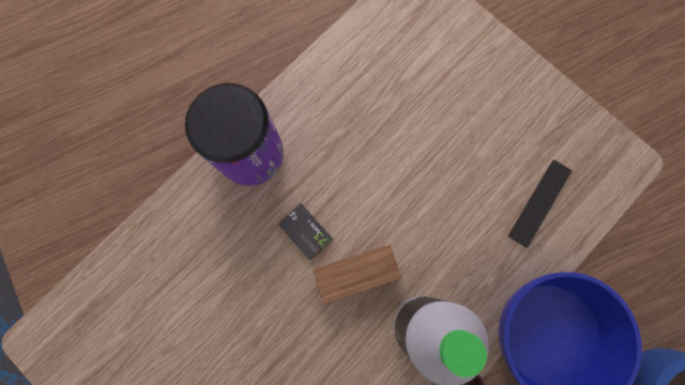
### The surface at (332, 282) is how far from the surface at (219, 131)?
about 18.1 cm

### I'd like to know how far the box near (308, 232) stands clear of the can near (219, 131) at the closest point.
about 4.3 cm

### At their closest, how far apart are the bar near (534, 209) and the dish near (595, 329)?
about 3.5 cm

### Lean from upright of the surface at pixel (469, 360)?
about 90 degrees

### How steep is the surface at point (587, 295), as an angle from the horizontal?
about 73 degrees

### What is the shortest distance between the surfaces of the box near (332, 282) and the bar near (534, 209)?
about 12.7 cm

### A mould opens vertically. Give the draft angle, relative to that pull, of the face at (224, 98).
about 90 degrees

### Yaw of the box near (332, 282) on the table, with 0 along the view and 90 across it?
about 73 degrees

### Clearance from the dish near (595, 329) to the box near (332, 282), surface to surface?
about 10.3 cm

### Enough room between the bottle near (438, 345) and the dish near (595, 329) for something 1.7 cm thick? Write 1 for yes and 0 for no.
1

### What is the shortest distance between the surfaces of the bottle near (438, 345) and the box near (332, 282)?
about 2.4 cm

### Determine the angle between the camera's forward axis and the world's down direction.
about 10 degrees

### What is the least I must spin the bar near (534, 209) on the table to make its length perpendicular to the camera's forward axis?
about 57 degrees

